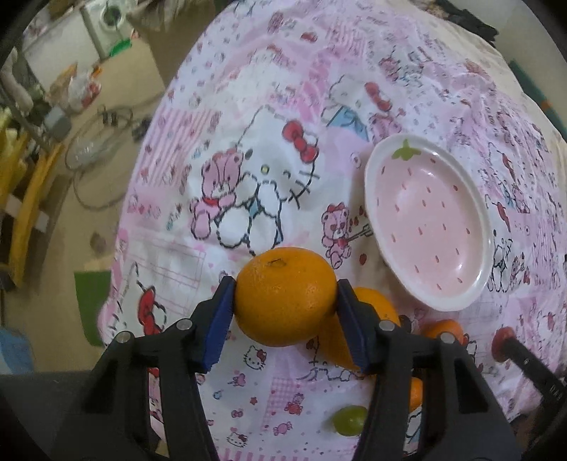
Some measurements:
**Question:** For the big orange @ <286, 290>, the stationary target, which direction must the pink strawberry-patterned plate @ <426, 210> be moved horizontally in the image? Answer in JSON.
**Answer:** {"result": "left"}

**Question:** is the pink strawberry-patterned plate @ <426, 210> farther from the camera than the big orange @ <286, 290> or closer? one word please
Answer in JSON.
**Answer:** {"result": "farther"}

**Question:** The big orange @ <286, 290> stays where it is. Does the pink strawberry-patterned plate @ <426, 210> need to move up or down in the image to get there? Answer in JSON.
**Answer:** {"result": "down"}

**Question:** Robot gripper fingers open to 90 millimeters: is the big orange @ <286, 290> narrow enough to fit between them? Answer in JSON.
**Answer:** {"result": true}

